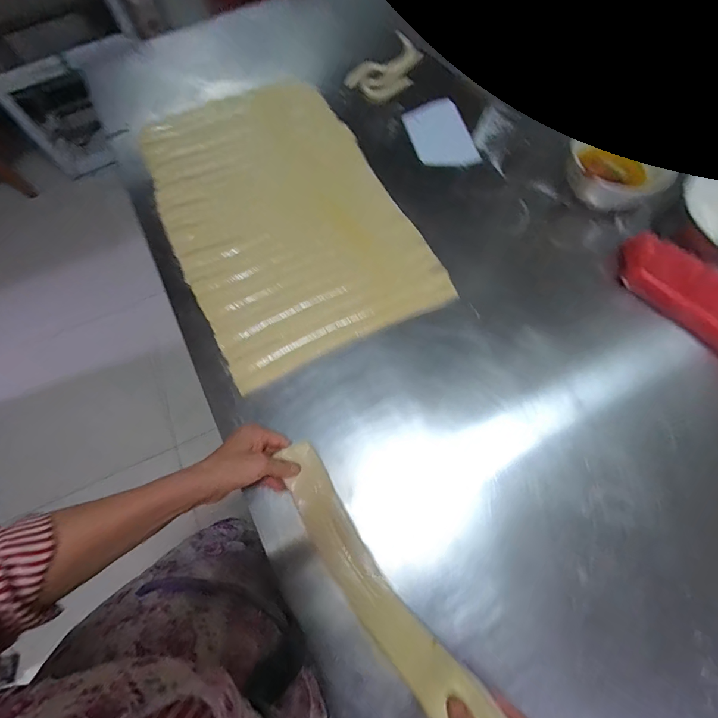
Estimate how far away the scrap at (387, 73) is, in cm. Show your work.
Opposite edges: (350, 89), (409, 39)
True size ≈ 15.4 cm
Apparent size = √((409 - 350)² + (89 - 39)²) = 77 px
Focal length ≈ 390 px
Depth = focal length × true size / apparent size = 390 × 15.4 / 77 = 78.0 cm
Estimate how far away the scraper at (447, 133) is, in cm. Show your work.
Opposite edges: (432, 101), (464, 167)
True size ≈ 13.5 cm
Apparent size = √((464 - 432)² + (167 - 101)²) = 73 px
Depth = focal length × true size / apparent size = 390 × 13.5 / 73 = 72.1 cm
